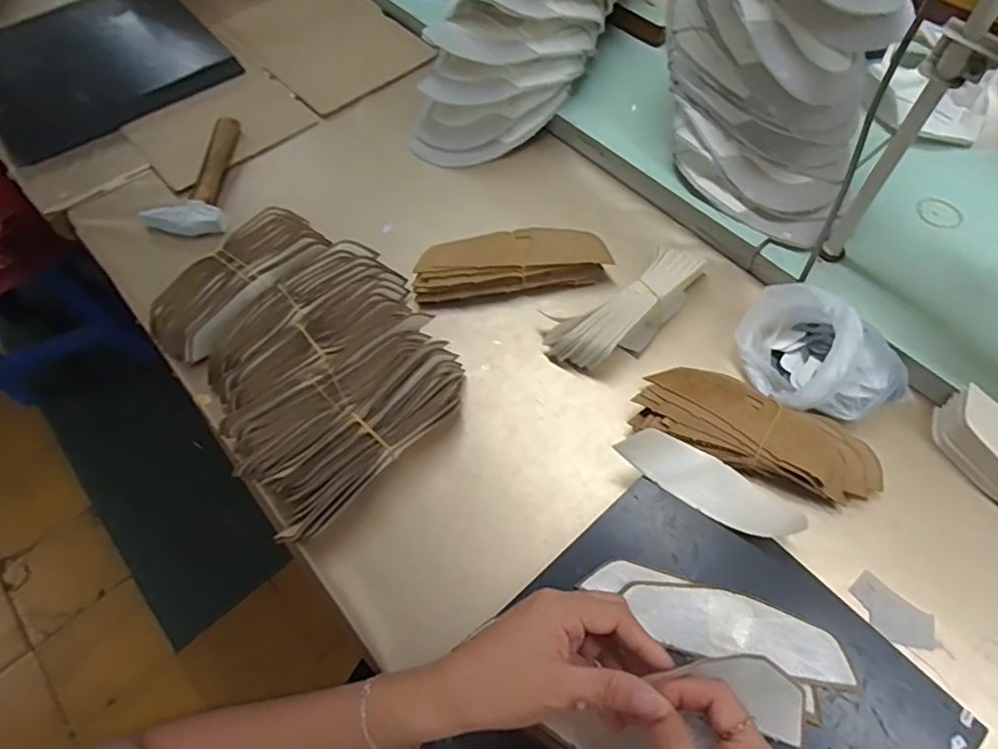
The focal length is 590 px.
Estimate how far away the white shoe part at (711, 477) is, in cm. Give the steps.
Opposite edges: (629, 435), (792, 535)
Real size across the line of sight: about 16.0 cm
Apparent size = sqrt((792 - 629)^2 + (535 - 435)^2) = 191 px
Distance from the camera = focal length * real size / apparent size = 590 * 16.0 / 191 = 49.4 cm
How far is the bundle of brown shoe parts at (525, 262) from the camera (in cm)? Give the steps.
Opposite edges: (413, 276), (609, 251)
Real size across the line of sight: about 21.7 cm
Apparent size = sqrt((609 - 413)^2 + (276 - 251)^2) = 198 px
Distance from the camera = focal length * real size / apparent size = 590 * 21.7 / 198 = 64.7 cm
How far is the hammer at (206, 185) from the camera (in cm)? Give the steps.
Opposite edges: (241, 124), (152, 229)
Real size across the line of sight: about 17.3 cm
Apparent size = sqrt((241 - 152)^2 + (229 - 124)^2) = 138 px
Distance from the camera = focal length * real size / apparent size = 590 * 17.3 / 138 = 74.0 cm
